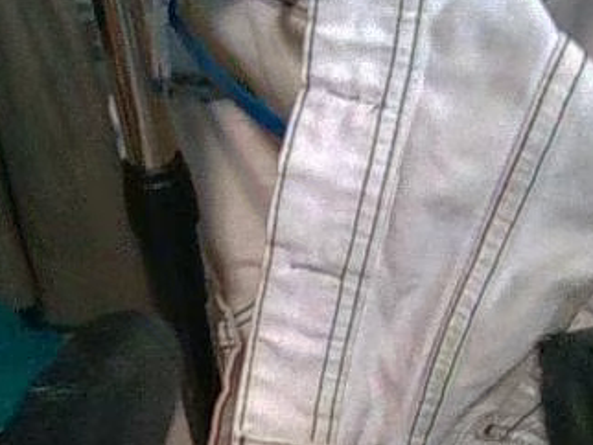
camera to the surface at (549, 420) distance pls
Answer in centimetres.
About 9.9 centimetres from the camera.
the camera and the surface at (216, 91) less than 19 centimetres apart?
No.
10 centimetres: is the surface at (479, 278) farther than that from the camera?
Yes.
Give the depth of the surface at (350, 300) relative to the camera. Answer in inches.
Depth: 9.8 inches.
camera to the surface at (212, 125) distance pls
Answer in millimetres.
The depth is 339 millimetres.
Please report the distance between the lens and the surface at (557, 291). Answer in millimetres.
The depth is 221 millimetres.
